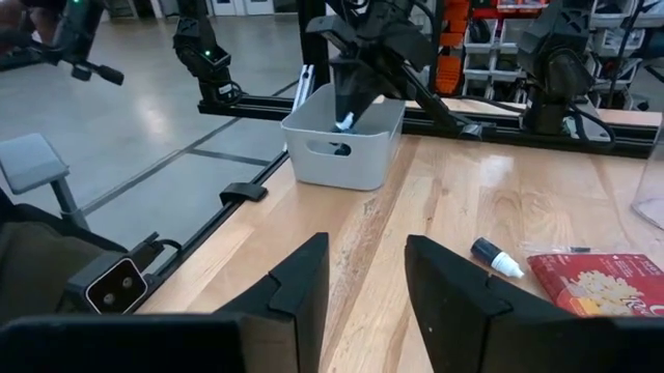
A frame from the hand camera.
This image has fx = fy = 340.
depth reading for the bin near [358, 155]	39.9 cm
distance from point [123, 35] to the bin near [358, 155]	627.2 cm
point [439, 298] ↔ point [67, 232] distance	92.8 cm
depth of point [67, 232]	75.6 cm
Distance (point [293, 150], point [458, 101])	38.4 cm
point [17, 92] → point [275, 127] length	373.0 cm
